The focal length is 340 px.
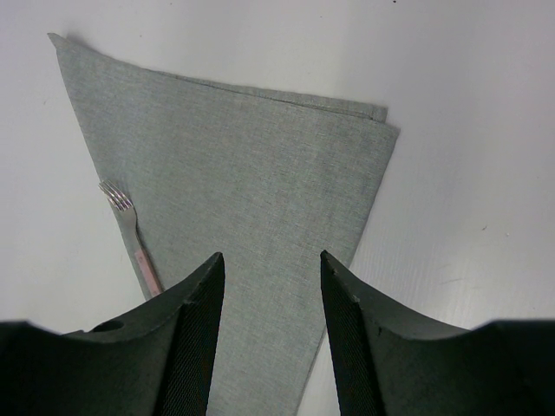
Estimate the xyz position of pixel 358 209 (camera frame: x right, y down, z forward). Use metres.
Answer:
(0.078, 0.000, 0.321)

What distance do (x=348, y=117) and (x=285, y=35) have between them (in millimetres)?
115

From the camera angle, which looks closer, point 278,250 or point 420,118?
point 420,118

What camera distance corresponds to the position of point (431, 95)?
0.298m

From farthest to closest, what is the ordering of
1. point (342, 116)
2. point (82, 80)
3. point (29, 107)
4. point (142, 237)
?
point (29, 107) > point (82, 80) > point (142, 237) > point (342, 116)

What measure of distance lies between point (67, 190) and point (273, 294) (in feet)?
1.137

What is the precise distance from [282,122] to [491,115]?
0.188 m

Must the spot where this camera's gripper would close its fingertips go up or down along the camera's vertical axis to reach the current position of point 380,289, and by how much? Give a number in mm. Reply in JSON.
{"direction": "down", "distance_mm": 55}

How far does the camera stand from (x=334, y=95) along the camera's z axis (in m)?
0.332

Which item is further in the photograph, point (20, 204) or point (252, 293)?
point (20, 204)

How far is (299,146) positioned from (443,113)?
13.4 centimetres

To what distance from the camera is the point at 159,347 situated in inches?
2.50

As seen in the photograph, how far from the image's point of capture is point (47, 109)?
50.2 centimetres

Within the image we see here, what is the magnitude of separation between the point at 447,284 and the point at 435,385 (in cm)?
28.0

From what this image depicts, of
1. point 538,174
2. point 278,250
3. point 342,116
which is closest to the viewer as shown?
point 538,174

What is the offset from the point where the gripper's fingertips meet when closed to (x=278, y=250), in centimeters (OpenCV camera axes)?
(0.5, 2.3, 20.5)

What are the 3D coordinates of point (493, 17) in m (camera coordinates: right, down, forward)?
(0.181, -0.159, 0.279)

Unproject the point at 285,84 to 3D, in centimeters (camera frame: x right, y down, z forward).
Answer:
(1.0, -13.0, 35.2)

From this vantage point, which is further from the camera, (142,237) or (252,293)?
(142,237)

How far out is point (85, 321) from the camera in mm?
473

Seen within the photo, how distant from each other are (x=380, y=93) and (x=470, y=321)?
218mm

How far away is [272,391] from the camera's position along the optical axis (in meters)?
0.361

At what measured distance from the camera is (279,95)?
0.354 metres

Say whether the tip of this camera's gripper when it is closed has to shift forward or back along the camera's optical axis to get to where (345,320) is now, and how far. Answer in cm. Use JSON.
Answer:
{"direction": "back", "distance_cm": 5.4}

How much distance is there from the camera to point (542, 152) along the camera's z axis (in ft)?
0.876

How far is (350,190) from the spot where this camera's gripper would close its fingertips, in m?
0.194

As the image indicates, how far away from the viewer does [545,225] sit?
0.267 m
